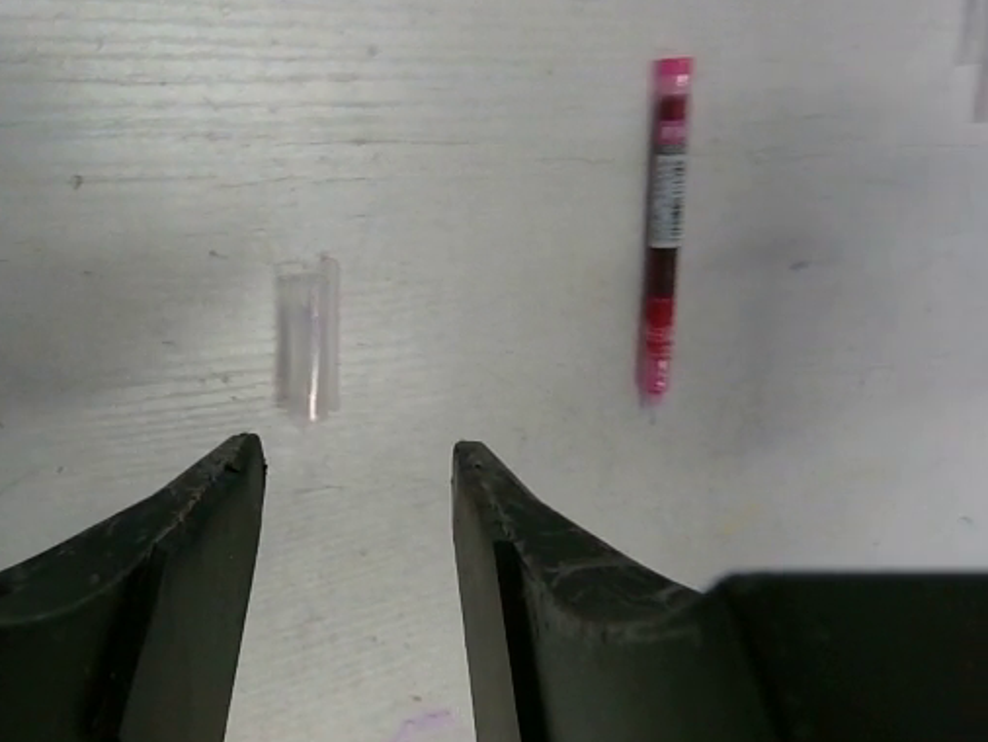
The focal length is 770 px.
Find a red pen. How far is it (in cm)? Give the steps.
Location: (672, 71)
Edges: (656, 401), (673, 60)
Size in pixels = √((673 - 656)² + (401 - 60)²) = 341 px
Physical size ≈ 11.4 cm
Distance from the camera = focal length × physical size / size in pixels = 770 × 11.4 / 341 = 25.7 cm
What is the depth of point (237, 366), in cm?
20.7
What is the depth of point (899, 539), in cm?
38.6
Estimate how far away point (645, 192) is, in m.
0.251
